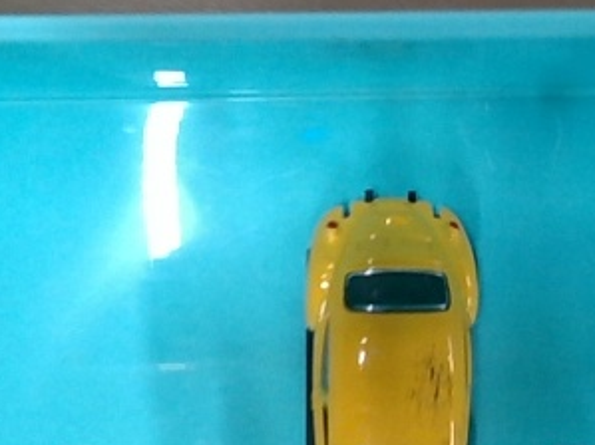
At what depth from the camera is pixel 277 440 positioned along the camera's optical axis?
9.15 inches

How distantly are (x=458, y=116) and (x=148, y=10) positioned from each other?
9.1 cm

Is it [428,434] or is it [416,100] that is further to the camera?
[416,100]

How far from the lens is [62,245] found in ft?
0.737

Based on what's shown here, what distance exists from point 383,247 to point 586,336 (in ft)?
0.260

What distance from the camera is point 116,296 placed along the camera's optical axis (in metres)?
0.227

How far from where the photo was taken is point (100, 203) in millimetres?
222

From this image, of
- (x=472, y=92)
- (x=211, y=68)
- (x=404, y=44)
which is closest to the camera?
(x=404, y=44)

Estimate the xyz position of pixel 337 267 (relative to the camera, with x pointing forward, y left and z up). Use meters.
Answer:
(0.189, -0.010, -0.011)

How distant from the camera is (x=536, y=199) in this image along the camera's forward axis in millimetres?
216

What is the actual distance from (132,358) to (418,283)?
9.3 centimetres

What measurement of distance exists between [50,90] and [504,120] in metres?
0.123

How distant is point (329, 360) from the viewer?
187 mm

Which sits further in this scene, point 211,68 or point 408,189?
point 408,189

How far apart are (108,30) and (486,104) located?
124 mm

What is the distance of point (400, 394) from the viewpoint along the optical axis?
0.182m

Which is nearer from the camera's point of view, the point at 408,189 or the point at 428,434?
the point at 428,434

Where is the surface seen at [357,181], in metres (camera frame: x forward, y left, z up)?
(0.218, -0.017, 0.012)

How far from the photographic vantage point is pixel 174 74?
17.8 cm

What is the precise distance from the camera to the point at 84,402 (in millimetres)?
233

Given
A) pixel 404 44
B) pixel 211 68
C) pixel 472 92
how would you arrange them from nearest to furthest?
pixel 404 44
pixel 211 68
pixel 472 92

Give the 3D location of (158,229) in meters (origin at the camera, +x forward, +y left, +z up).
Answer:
(0.223, 0.039, -0.002)
